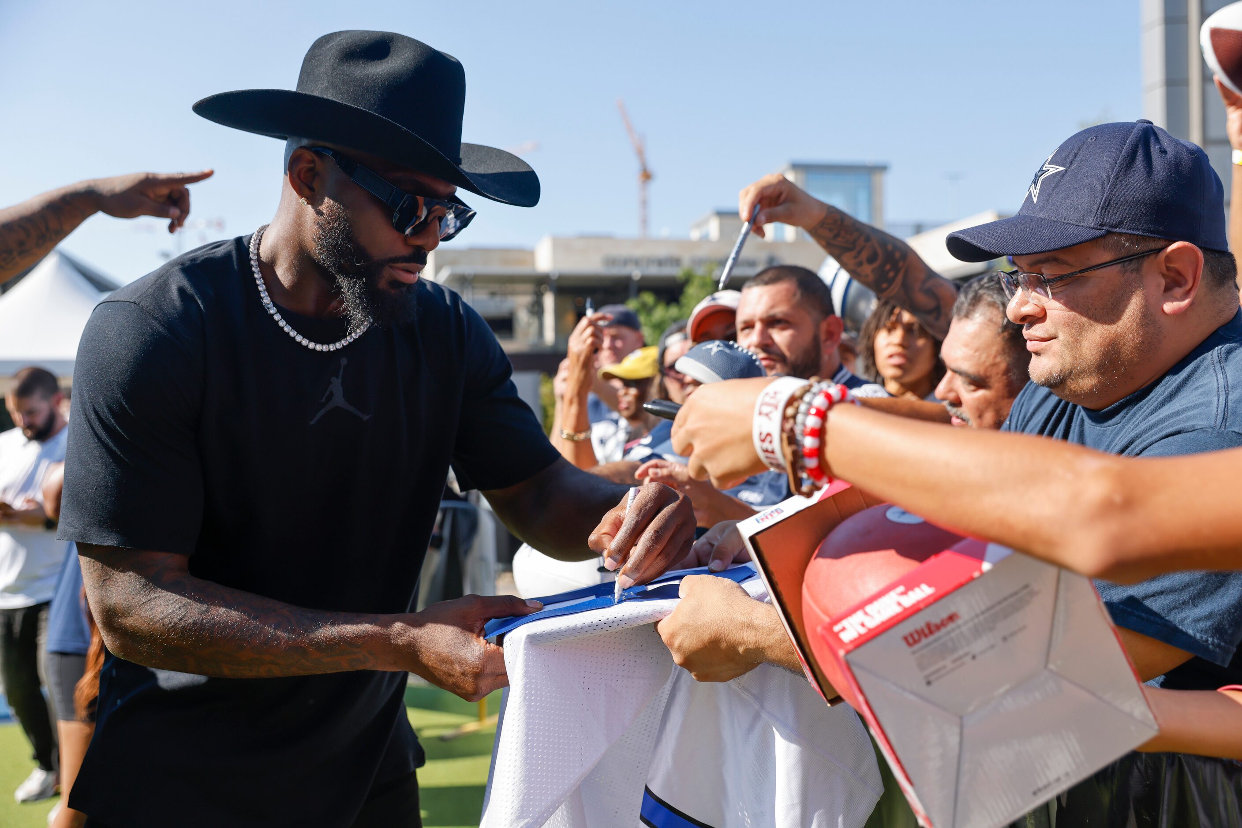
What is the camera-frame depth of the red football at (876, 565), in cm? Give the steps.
Edge pixels: (944, 529), (833, 688)
Physical size across the view ≈ 31.6 cm
Size in pixels = √((944 - 833)² + (688 - 529)²) = 194 px
Focal length ≈ 880 px
Depth = focal length × physical size / size in pixels = 880 × 31.6 / 194 = 143.3 cm
